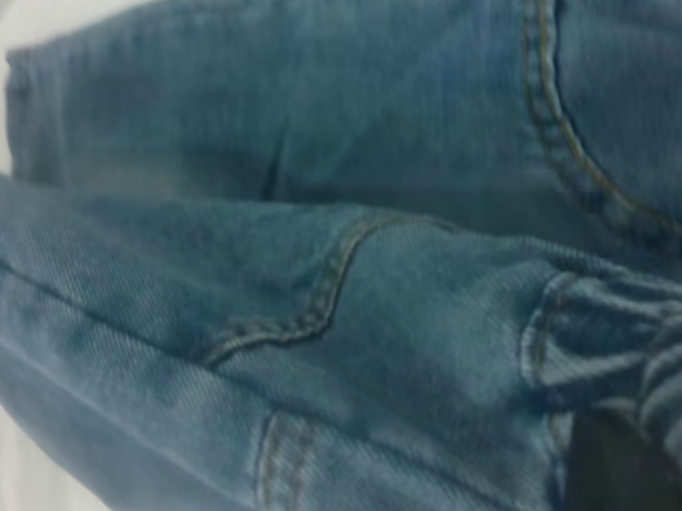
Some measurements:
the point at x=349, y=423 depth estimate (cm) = 17
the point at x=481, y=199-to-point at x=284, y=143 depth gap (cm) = 6
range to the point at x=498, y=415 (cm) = 16
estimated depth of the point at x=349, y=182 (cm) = 28
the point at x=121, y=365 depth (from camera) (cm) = 23
